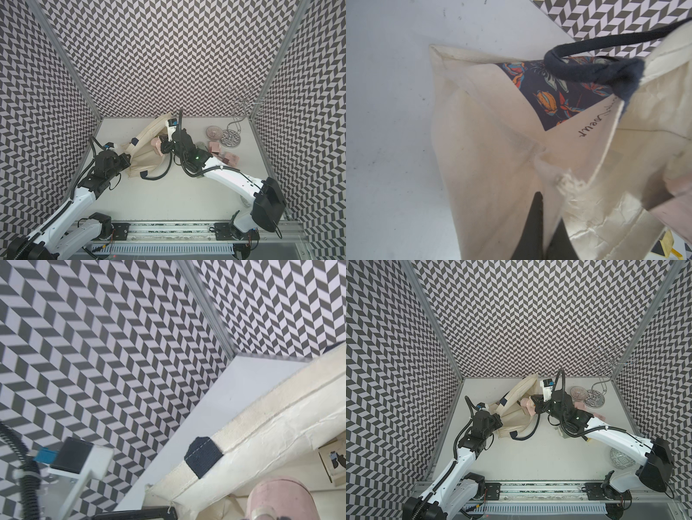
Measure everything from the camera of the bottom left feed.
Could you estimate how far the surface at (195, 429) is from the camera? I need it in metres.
0.609 metres
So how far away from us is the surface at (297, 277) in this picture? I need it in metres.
0.433 metres
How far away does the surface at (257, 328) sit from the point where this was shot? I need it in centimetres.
62.2 centimetres
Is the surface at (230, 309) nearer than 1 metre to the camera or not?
yes
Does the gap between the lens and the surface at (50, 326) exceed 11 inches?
yes
